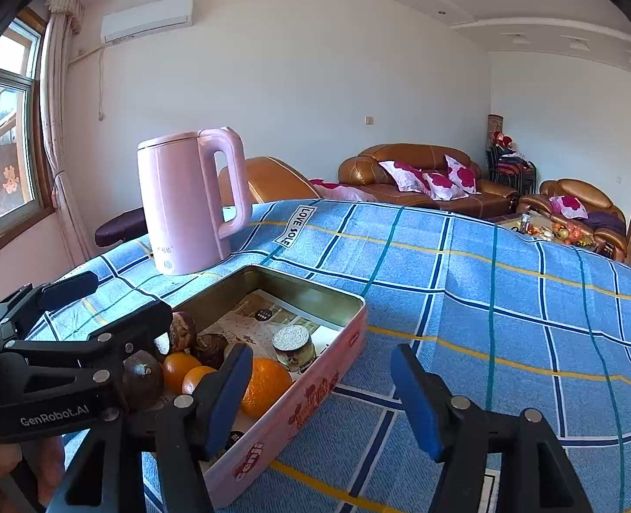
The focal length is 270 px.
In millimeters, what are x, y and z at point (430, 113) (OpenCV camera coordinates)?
(1393, -1789, 2752)

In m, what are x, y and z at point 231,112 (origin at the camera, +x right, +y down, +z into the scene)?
(-0.698, -1.216, 1.945)

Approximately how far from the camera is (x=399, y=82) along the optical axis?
2453 millimetres

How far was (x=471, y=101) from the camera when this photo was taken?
2958 millimetres

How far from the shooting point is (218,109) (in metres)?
1.88

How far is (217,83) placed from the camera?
5.859 feet

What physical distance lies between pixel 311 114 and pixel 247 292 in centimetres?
236.5

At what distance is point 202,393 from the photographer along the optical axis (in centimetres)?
7.7

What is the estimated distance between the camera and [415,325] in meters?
0.25

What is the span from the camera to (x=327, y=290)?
245mm

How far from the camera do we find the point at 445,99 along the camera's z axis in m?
2.77

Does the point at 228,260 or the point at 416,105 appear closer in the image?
the point at 228,260

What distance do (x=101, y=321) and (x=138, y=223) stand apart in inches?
59.43

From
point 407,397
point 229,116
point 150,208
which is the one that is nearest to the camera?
point 407,397

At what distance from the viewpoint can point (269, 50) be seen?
6.034 feet

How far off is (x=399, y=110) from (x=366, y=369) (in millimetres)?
3080

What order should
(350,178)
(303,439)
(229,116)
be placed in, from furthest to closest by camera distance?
1. (350,178)
2. (229,116)
3. (303,439)

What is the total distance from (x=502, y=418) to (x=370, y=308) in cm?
22.2

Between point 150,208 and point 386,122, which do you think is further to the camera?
point 386,122

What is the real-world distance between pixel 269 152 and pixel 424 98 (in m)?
2.04

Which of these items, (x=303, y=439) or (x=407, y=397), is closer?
(x=407, y=397)

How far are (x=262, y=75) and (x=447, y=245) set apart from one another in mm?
2318

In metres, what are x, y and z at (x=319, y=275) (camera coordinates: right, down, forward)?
(0.005, 0.025, 0.352)
